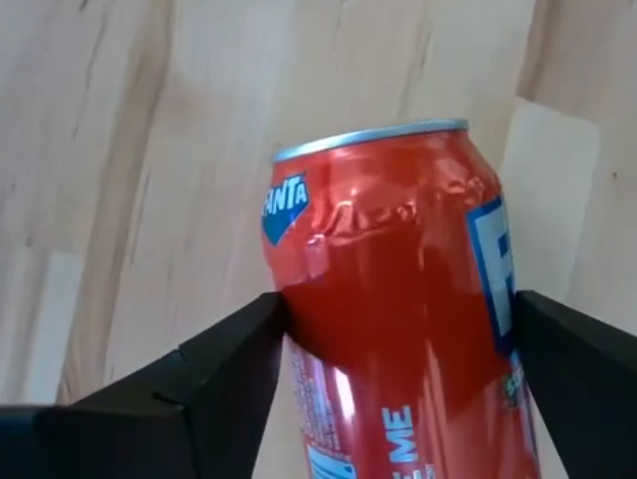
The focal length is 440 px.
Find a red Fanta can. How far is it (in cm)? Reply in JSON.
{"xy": [386, 288], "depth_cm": 8.7}
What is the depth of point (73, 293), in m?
0.115
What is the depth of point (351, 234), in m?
0.087
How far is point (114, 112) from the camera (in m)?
0.112
